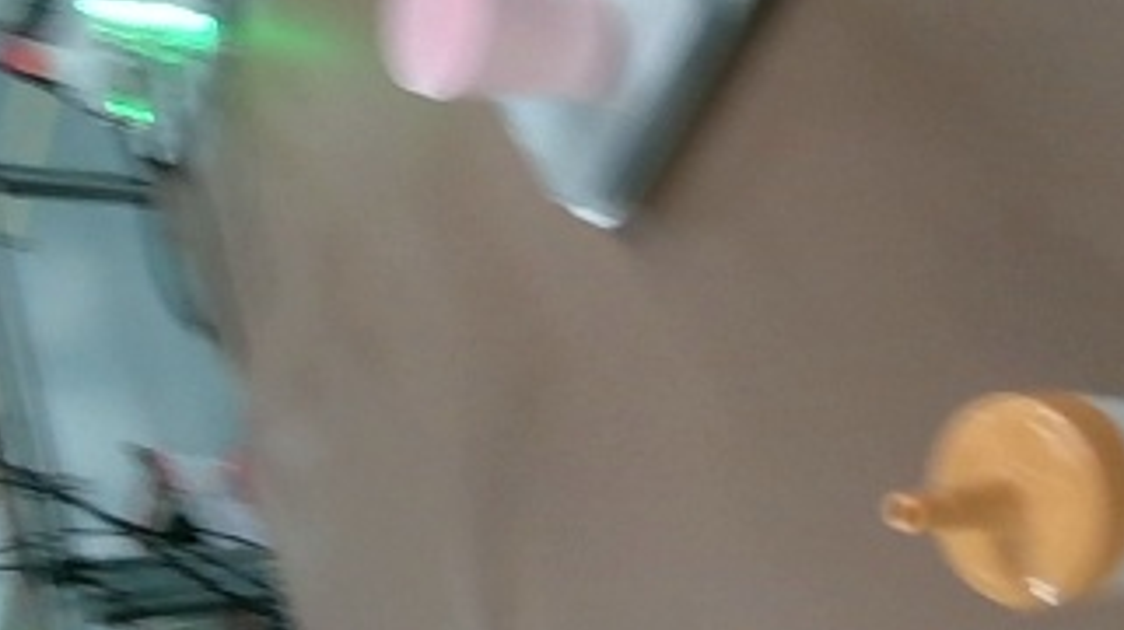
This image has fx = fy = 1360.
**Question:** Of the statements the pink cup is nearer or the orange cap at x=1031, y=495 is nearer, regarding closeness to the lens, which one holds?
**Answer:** The orange cap is nearer

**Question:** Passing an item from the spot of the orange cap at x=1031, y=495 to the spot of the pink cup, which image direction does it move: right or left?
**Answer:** Left

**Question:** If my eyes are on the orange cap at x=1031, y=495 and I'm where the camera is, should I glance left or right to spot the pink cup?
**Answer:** Left

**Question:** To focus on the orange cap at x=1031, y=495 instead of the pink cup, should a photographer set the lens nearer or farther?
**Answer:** Nearer

